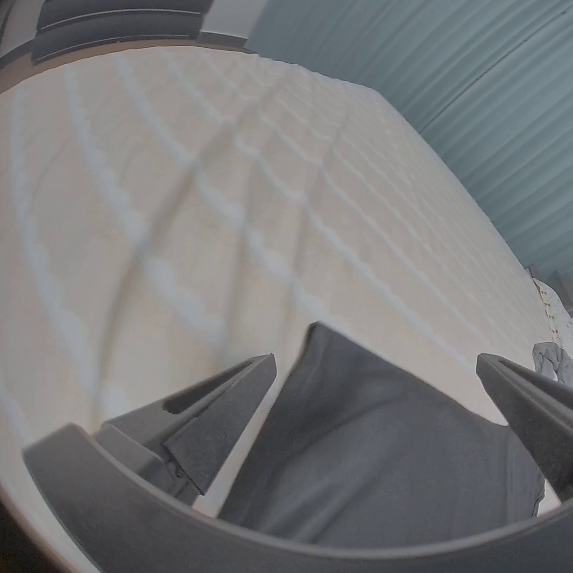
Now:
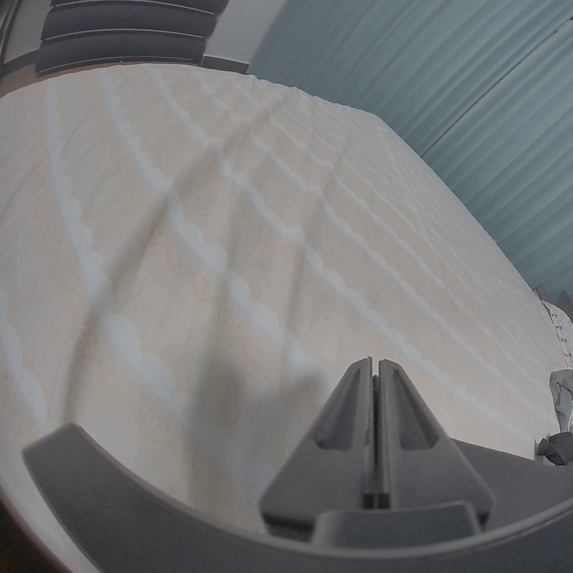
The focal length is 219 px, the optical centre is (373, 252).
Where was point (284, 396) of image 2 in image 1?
[290, 322]
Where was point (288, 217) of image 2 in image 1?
[293, 184]
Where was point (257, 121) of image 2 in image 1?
[262, 99]
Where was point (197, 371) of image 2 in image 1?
[223, 298]
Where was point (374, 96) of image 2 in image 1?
[374, 71]
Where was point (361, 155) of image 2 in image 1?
[359, 130]
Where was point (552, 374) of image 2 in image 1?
[536, 345]
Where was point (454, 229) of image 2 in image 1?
[446, 202]
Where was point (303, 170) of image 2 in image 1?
[305, 143]
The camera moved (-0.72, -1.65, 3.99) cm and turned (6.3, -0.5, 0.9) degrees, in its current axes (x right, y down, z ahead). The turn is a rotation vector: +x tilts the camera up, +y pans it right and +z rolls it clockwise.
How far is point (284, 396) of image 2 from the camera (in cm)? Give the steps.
Match in image 1: (290, 322)
Lens distortion: too large to triangulate
Depth by eye ~ 11.7 cm
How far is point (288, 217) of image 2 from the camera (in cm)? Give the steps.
Match in image 1: (293, 184)
Lens distortion: small
With the camera's turn undone = (293, 184) rotated by (-6.3, 0.5, -0.9) degrees = (296, 211)
Disparity in x = 296 - 288 = 8 px, too small to triangulate
Depth by eye ~ 20.9 cm
